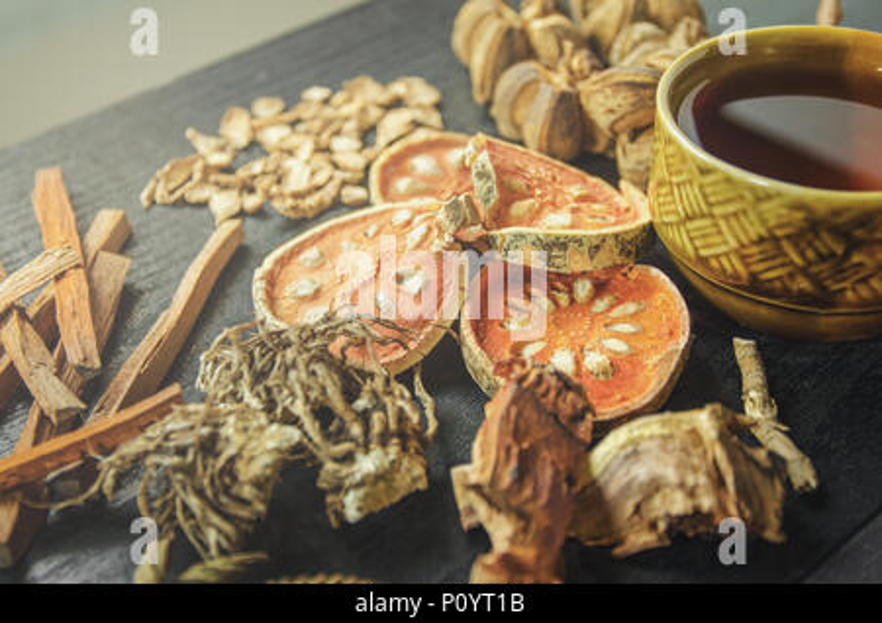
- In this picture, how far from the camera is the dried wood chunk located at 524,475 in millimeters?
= 252
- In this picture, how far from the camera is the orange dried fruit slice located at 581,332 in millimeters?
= 299
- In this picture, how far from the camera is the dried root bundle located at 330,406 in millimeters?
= 274
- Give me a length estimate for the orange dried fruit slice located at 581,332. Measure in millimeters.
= 58
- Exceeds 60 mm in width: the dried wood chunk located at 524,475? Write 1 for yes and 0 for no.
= 0
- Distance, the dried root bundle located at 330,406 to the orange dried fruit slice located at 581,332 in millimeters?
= 69
